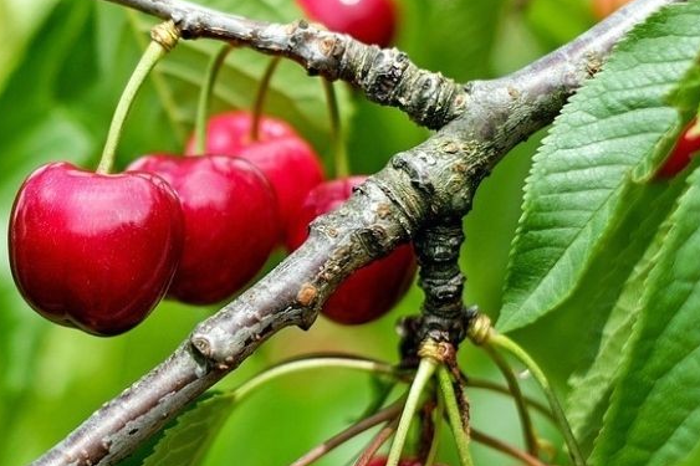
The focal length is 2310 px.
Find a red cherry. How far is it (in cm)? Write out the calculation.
Location: (93, 246)
Edge pixels: (9, 233), (177, 257)
Size in the image = sqrt((177 - 9)**2 + (257 - 233)**2) = 170 px
Physical size ~ 2.3 cm
Distance = focal length * physical size / size in the image = 2310 * 2.3 / 170 = 31.3 cm
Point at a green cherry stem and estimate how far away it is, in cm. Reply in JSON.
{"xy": [398, 444], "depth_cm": 29.3}
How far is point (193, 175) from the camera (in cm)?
32.7
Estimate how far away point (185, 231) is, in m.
0.322
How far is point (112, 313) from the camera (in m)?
0.310
